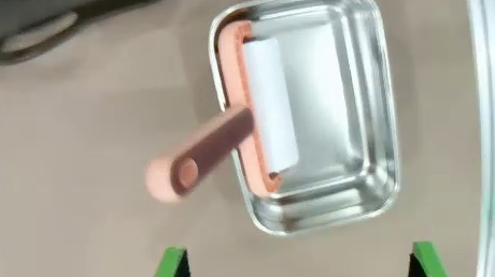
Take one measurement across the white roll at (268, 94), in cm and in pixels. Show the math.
Real size: about 10.0 cm
Endpoints: (259, 40), (282, 169)
Size in pixels = sqrt((282 - 259)^2 + (169 - 40)^2) = 131 px
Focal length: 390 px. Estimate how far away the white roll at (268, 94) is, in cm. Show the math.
Depth = focal length * real size / size in pixels = 390 * 10.0 / 131 = 29.8 cm
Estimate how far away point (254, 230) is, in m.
0.368
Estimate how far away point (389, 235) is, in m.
0.392
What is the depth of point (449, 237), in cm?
40.6
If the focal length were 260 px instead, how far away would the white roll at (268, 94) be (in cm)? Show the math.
Depth = focal length * real size / size in pixels = 260 * 10.0 / 131 = 19.8 cm
